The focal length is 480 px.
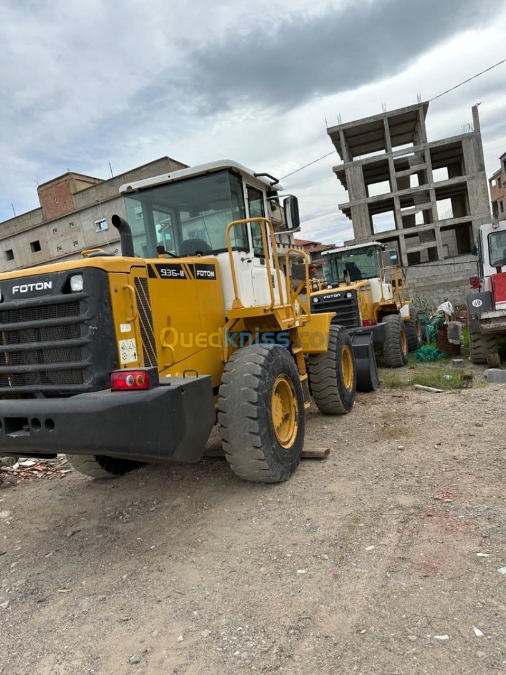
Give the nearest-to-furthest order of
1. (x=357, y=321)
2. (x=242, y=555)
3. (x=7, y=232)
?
(x=242, y=555), (x=357, y=321), (x=7, y=232)

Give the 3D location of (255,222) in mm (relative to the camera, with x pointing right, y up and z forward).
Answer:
(23, 1191, 4910)

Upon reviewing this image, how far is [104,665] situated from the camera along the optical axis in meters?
2.35

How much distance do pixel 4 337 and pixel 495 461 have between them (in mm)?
4148

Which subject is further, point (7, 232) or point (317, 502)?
point (7, 232)

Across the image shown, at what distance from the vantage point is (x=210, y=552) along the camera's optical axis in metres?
3.33

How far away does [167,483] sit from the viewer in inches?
184

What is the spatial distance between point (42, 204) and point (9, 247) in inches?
211

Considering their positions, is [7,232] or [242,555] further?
[7,232]

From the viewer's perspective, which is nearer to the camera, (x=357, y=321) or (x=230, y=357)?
(x=230, y=357)

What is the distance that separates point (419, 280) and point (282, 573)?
2026 centimetres

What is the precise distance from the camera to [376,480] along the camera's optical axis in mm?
4133

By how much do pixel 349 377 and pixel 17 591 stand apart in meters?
4.96

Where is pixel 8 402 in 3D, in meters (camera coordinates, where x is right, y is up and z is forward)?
(-1.68, -0.44, 3.27)

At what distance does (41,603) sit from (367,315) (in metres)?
8.69

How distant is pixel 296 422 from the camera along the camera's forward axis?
4.62 m

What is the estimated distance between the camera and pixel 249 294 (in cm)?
481

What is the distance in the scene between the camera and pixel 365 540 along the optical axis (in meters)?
3.16

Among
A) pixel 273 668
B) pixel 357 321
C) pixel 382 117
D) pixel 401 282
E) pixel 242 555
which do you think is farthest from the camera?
pixel 382 117

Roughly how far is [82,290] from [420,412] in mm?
4647

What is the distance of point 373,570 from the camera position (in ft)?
9.19

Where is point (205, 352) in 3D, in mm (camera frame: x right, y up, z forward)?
(-433, -135, 4359)

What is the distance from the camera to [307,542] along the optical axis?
3.24 meters
